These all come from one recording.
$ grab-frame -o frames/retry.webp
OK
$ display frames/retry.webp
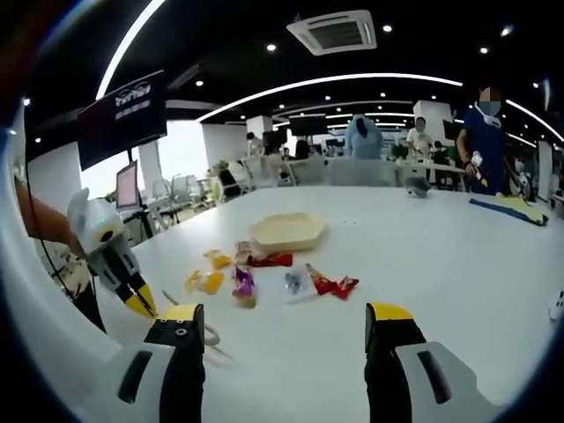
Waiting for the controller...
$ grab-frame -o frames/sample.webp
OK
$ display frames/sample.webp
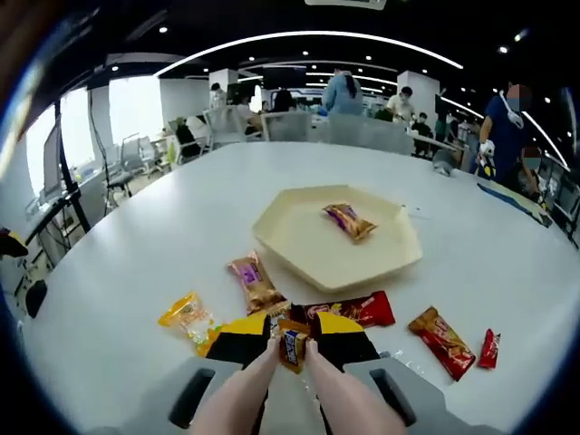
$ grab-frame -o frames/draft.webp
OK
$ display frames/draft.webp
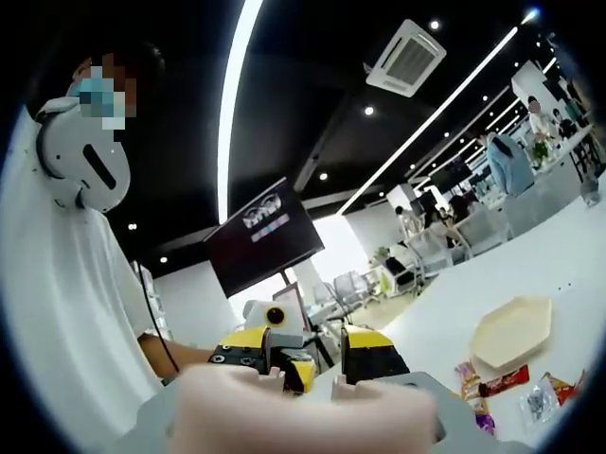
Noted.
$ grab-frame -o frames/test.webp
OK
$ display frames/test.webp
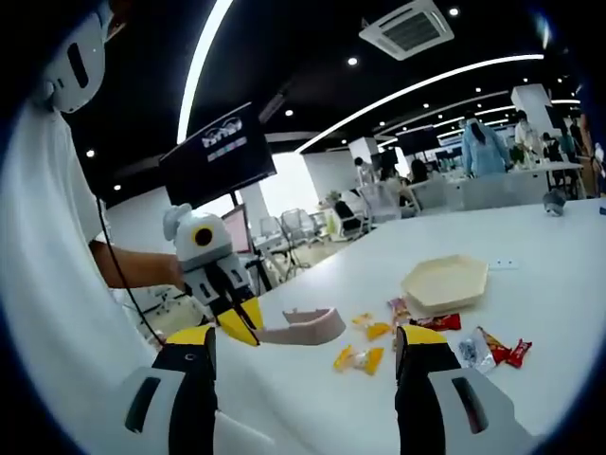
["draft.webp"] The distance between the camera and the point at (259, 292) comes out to 427 centimetres.
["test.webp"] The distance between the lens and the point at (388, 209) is 209 centimetres.
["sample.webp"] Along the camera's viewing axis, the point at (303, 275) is 17 centimetres out.
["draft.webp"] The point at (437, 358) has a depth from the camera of 33 centimetres.
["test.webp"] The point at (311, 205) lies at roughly 559 centimetres from the camera.
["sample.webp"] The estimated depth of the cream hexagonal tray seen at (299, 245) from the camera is 23 centimetres.
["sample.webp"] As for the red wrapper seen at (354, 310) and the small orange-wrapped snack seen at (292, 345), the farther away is the red wrapper.
